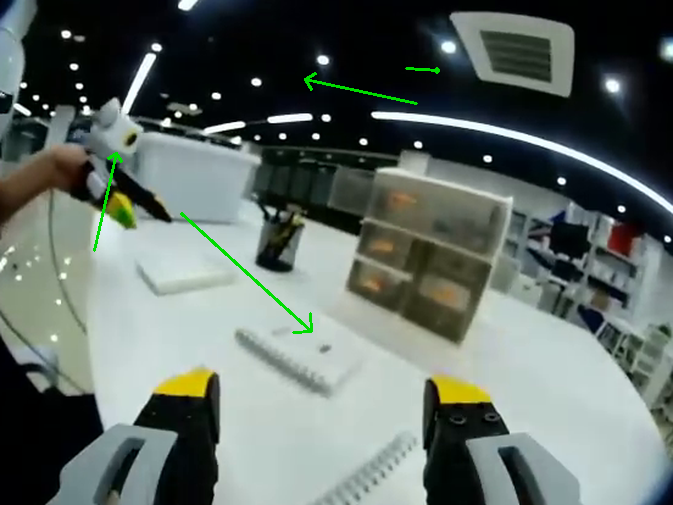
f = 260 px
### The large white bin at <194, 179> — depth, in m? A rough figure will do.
~0.66m

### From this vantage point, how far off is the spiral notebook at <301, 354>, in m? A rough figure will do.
~0.23m

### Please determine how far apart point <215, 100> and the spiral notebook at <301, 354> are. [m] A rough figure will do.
~5.89m

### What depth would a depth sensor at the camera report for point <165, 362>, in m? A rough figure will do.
~0.17m

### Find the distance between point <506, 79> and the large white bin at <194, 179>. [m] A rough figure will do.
~2.57m

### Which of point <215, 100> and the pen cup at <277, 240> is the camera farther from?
Point <215, 100>

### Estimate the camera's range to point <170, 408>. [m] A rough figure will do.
~0.06m

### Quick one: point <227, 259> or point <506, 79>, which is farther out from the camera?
Point <506, 79>

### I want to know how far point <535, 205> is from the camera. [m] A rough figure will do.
~3.92m

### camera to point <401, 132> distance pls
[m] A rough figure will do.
~4.78m

